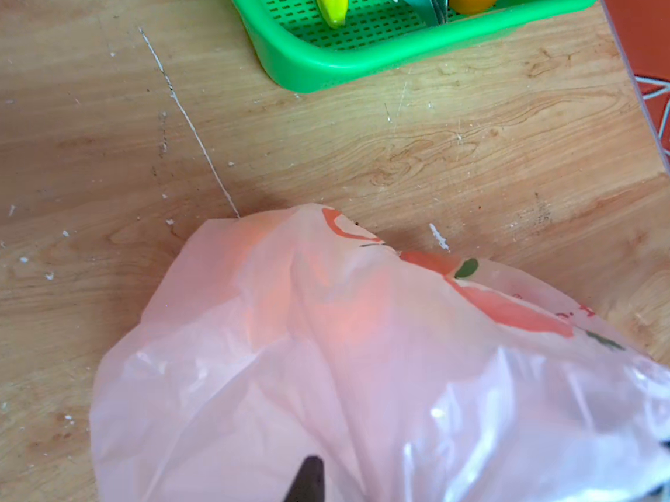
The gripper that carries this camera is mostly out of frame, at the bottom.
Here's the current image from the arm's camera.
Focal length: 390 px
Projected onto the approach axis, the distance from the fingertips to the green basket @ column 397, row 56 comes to 23.8 centimeters.
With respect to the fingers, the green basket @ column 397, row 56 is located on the right.
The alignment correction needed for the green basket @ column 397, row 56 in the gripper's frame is 2.8 centimeters to the right and 8.0 centimeters up.
